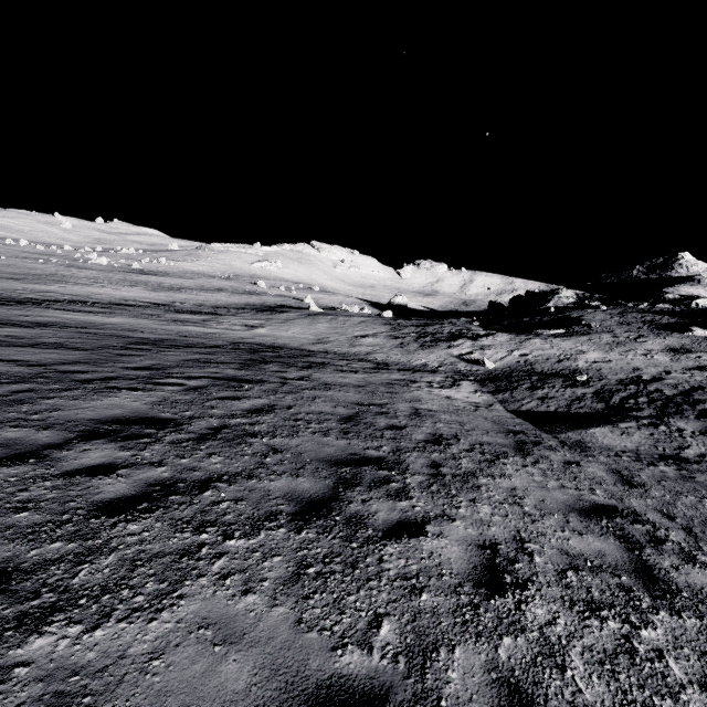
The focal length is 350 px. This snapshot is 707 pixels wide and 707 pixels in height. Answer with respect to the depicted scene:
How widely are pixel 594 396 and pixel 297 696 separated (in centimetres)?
1761

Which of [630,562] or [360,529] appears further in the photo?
[630,562]

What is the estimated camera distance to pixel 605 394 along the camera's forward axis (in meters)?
16.0

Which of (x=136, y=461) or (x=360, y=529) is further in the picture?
(x=136, y=461)

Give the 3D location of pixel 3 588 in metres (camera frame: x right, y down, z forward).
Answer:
(-2.74, 1.84, 2.77)

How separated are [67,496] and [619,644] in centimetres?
579

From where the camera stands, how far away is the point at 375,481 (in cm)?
552

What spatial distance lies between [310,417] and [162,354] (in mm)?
7812

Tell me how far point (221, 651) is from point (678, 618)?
4532 millimetres

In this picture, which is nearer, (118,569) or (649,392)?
(118,569)

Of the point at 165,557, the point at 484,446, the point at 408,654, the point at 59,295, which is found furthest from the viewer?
the point at 59,295

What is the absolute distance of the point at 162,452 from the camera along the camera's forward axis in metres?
5.46

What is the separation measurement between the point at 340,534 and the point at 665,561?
14.5 ft

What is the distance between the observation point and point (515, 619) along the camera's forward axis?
3230mm

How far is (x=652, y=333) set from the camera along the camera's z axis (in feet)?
103

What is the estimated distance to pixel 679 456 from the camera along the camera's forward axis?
33.0 feet

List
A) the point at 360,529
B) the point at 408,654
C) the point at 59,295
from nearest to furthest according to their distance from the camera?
the point at 408,654 → the point at 360,529 → the point at 59,295

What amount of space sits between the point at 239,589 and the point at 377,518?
75.4 inches

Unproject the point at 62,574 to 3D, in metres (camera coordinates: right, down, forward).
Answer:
(-2.44, 1.86, 2.97)

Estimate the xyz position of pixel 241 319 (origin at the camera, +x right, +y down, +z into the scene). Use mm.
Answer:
(-9189, -2761, 28969)

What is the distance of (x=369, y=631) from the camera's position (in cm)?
288

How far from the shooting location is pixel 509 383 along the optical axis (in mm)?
17938

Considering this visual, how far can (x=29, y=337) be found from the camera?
1252cm
